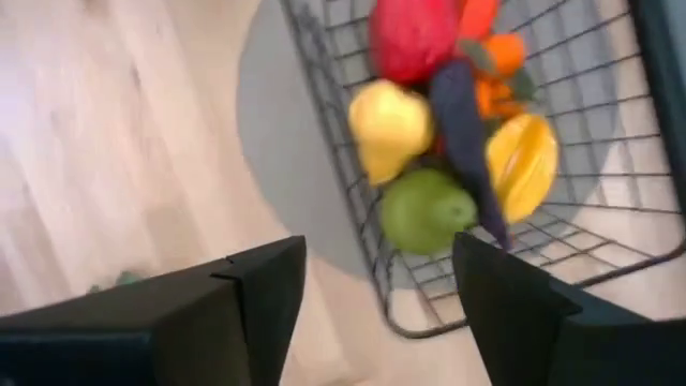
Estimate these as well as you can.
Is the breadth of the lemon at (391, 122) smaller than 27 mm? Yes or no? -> no
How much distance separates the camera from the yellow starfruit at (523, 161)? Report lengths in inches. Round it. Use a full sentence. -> Relative to the camera, the yellow starfruit at (523, 161) sits at a depth of 11 in.
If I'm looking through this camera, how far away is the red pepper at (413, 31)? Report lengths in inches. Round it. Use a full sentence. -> The camera is separated from the red pepper at (413, 31) by 11 in.
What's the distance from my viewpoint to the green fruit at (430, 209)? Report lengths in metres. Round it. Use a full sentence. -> Measured from the camera, the green fruit at (430, 209) is 0.28 m away.
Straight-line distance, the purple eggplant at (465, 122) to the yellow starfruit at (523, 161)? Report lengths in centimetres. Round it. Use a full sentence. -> As the crow flies, the purple eggplant at (465, 122) to the yellow starfruit at (523, 161) is 7 cm.
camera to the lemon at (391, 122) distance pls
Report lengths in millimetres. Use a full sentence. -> The distance between the lens and the lemon at (391, 122) is 279 mm.
